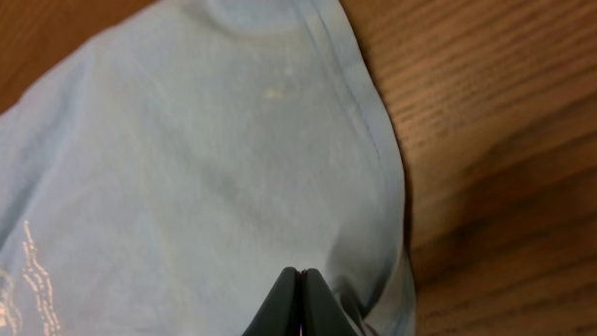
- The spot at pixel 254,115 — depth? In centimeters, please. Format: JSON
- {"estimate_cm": 14.7}
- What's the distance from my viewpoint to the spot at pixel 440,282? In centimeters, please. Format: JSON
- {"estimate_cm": 11.4}
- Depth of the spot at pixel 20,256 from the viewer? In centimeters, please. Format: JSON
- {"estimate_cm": 23.3}
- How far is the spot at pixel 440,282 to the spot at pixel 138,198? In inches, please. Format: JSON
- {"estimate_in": 6.2}
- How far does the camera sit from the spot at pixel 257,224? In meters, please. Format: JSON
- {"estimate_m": 0.145}
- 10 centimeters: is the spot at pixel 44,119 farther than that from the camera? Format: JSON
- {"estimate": true}
